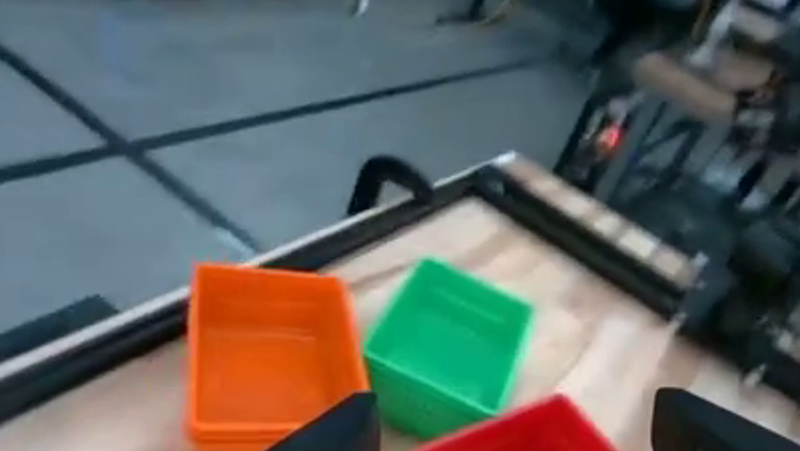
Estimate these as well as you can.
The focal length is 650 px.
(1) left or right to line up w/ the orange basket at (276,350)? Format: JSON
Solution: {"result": "left"}
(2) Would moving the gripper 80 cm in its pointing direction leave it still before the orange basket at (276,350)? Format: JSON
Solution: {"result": false}
